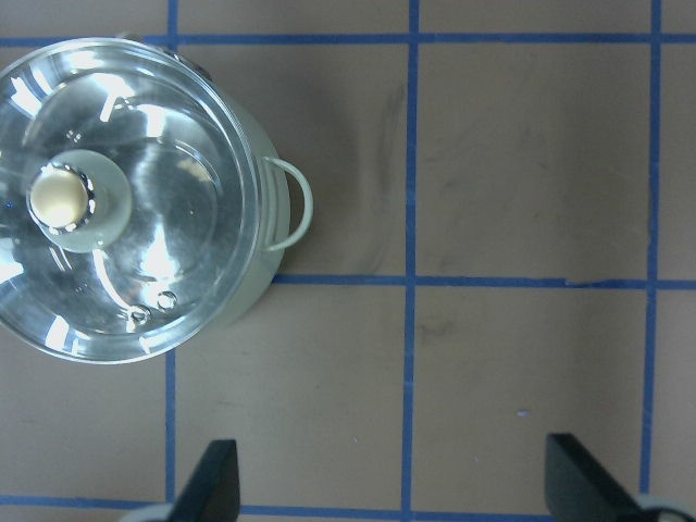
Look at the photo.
(1) If the end effector should aim straight at the lid, what in-plane move is needed? Round it.
Solution: The gripper is lined up with the lid once it moves 17 centimeters to the left and 9 centimeters up.
(2) please estimate depth for the lid
Round it.
Solution: The distance from the camera to the lid comes out to 35 centimeters.
